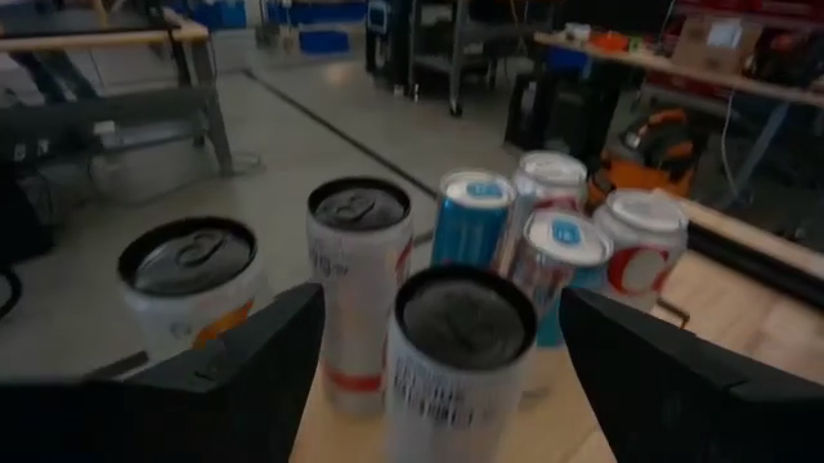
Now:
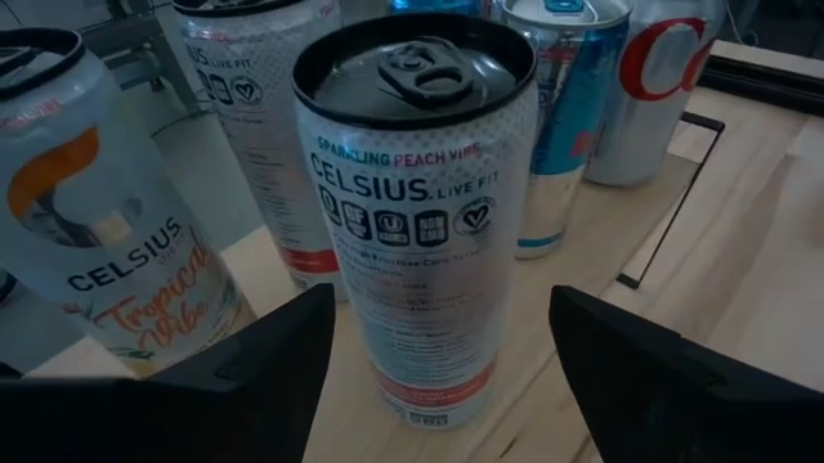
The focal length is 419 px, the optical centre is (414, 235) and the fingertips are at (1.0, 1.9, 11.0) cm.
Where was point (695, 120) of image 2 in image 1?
[668, 308]
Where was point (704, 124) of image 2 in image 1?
[676, 309]
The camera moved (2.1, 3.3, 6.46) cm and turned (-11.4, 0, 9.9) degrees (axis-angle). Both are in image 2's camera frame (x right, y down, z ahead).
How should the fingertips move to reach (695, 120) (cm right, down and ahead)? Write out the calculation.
Same point in image 1: (668, 308)
Lens distortion: small
With the camera's turn undone = (668, 308) rotated by (11.4, 0, -9.9) degrees = (668, 180)
Disparity in y = 180 - 120 = 60 px
Pixels from centre = 180 - 235 = -55 px
Depth = (focal length * move down - pixels from centre * move ahead) / disparity = (419 * 3.3 - (-55) * 6.46) / 60 = (1382.7 - (-355.3)) / 60 = 1738 / 60 = 29.0 cm
Right of the camera: about 19.8 cm
Down from the camera: about -8.1 cm
From the fingertips = (right, down, depth) - fingertips = (19.8, -8.1, 29.0) - (1.0, 1.9, 11.0) = (18.8, -10.0, 18.0) cm
Between the fingers? no
